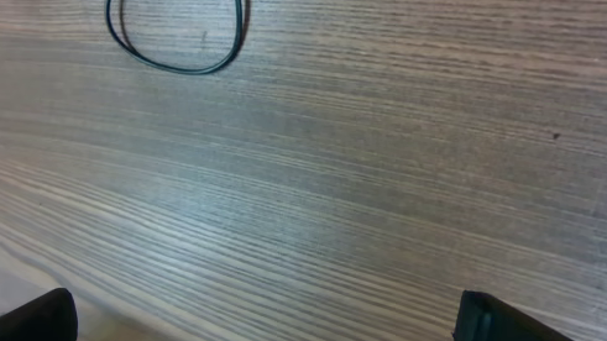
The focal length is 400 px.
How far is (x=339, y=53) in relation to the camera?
220 millimetres

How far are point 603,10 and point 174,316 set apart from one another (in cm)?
35.5

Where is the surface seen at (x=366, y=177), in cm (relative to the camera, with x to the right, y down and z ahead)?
(3.6, 0.4, 23.8)

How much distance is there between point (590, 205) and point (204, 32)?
0.23 metres

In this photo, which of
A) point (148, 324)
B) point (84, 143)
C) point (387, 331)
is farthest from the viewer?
point (148, 324)

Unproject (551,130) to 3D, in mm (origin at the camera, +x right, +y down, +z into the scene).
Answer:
(116, -19, 196)

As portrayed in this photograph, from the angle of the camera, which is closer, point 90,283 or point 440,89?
point 440,89

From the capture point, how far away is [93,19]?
27.4cm

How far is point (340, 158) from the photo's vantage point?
240mm

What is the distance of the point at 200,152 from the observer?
10.92 inches

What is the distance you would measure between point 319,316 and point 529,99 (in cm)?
19.0

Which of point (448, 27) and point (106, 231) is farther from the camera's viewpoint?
point (106, 231)

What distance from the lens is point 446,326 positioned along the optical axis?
0.824 feet

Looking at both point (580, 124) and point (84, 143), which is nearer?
point (580, 124)

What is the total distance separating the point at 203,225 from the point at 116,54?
13.9 cm

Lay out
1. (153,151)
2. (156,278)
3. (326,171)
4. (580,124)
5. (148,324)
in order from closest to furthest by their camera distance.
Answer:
(580,124) → (326,171) → (153,151) → (156,278) → (148,324)

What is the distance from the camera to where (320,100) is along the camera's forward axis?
0.763 ft

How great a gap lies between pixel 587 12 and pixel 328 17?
0.12 metres

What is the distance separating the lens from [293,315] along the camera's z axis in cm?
29.5

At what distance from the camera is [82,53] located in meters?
0.29

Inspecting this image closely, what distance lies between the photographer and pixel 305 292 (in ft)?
0.93

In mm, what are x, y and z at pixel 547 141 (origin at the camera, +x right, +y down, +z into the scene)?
(115, -14, 199)

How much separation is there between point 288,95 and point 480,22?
0.347 ft
